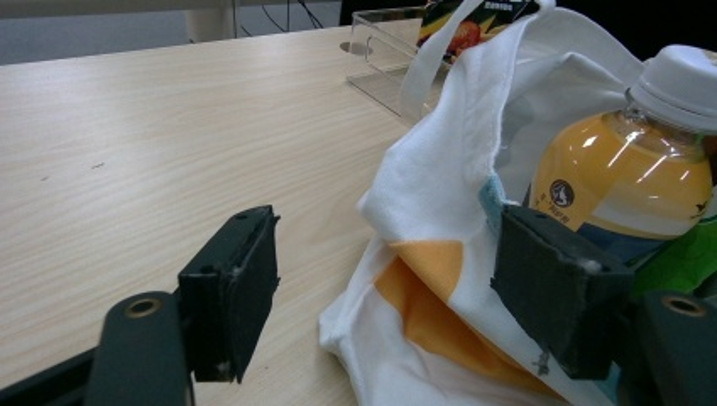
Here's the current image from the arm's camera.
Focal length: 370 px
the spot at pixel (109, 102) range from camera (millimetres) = 343
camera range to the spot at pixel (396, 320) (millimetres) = 199
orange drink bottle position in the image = (624, 170)
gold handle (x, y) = can't see any gold handle
